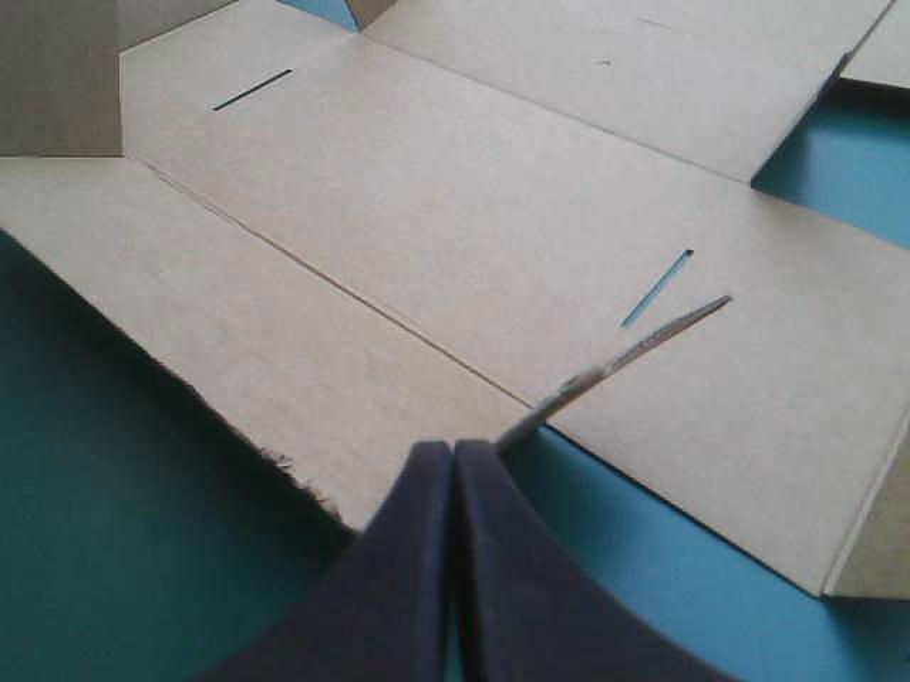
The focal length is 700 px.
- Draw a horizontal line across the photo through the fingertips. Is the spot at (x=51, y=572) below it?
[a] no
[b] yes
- [b] yes
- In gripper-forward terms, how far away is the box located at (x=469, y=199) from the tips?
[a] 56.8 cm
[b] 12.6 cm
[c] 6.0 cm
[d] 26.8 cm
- [d] 26.8 cm
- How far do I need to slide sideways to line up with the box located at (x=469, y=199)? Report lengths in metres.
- Right by 0.012 m
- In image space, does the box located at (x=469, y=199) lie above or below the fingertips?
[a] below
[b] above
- [b] above
